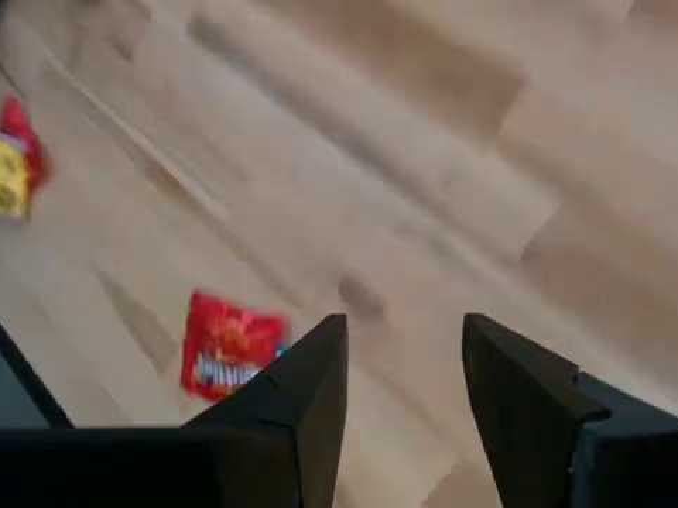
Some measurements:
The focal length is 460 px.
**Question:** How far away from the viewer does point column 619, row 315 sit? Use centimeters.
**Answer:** Roughly 20.8 cm from the viewpoint.

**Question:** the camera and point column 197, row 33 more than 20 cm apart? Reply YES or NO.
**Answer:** YES

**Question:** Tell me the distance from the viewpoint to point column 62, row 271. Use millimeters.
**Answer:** It's roughly 400 mm from the lens.

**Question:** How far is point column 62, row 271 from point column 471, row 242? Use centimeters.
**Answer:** My estimate is 34.3 cm.

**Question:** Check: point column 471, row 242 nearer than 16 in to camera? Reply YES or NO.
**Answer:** YES

